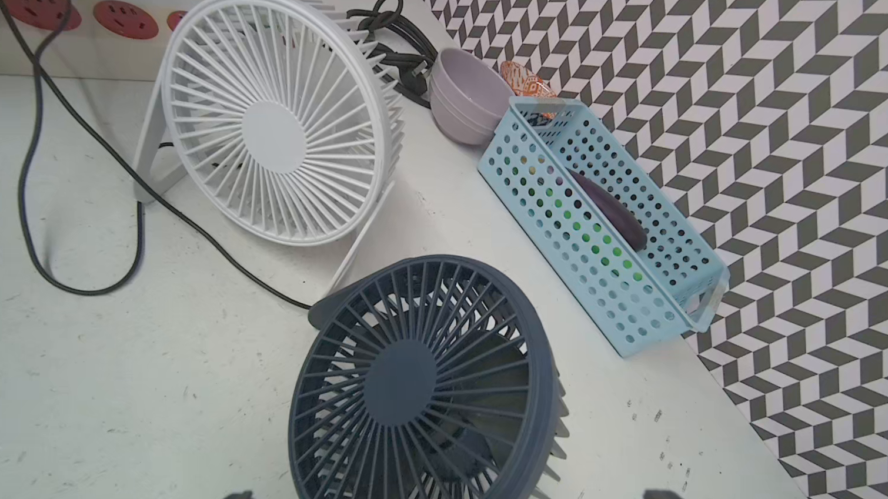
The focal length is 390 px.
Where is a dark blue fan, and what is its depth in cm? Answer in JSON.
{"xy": [419, 399], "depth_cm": 16.2}
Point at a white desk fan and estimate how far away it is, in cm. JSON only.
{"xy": [278, 130], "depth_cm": 22.4}
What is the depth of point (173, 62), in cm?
20.9
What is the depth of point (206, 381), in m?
0.221
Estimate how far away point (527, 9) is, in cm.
59.7
